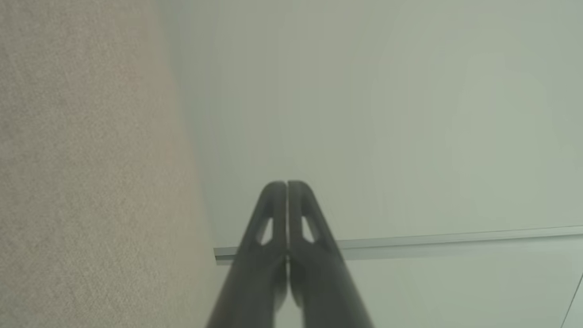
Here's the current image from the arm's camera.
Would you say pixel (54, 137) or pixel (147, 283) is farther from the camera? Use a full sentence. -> Comparing how far pixel (54, 137) and pixel (147, 283) are from the camera, the farther is pixel (147, 283).
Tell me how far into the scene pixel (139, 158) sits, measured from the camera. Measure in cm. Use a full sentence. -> In this image, the depth of pixel (139, 158) is roughly 32.3 cm.
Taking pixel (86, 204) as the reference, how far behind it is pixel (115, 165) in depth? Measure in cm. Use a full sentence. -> The offset in depth of pixel (115, 165) relative to pixel (86, 204) is 3.8 cm.
